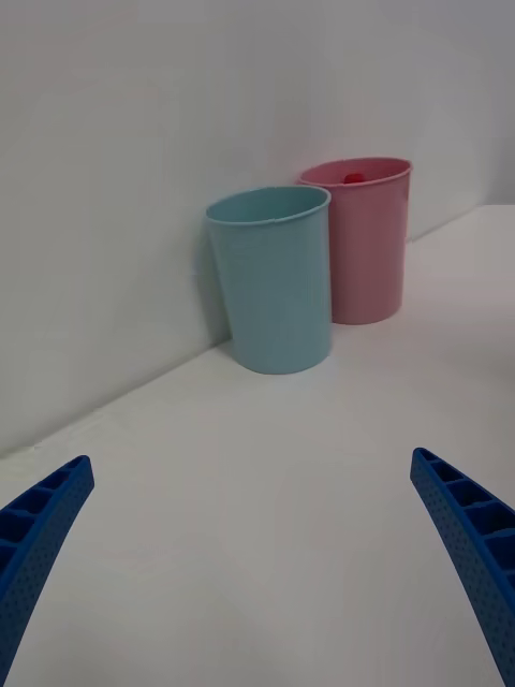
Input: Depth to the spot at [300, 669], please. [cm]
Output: 30.0 cm
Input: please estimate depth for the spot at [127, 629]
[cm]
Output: 34.1 cm
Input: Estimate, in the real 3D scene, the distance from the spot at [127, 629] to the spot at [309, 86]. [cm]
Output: 69.1 cm
